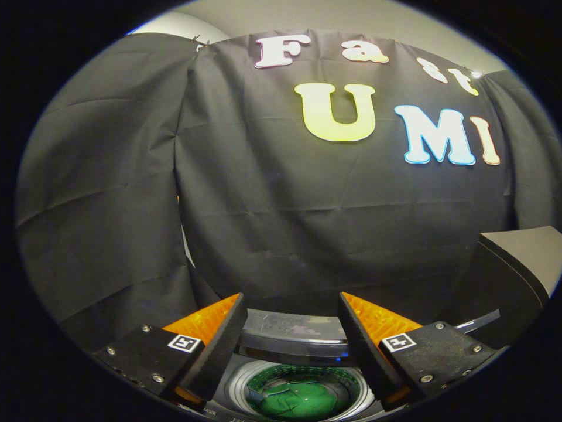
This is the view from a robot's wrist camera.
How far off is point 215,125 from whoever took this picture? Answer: Roughly 595 mm from the viewpoint.
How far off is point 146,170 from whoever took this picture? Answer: Roughly 497 mm from the viewpoint.
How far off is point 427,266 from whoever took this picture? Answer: Roughly 605 mm from the viewpoint.
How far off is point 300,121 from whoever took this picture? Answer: Roughly 624 mm from the viewpoint.
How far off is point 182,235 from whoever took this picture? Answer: Roughly 593 mm from the viewpoint.
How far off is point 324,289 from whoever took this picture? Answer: Roughly 692 mm from the viewpoint.
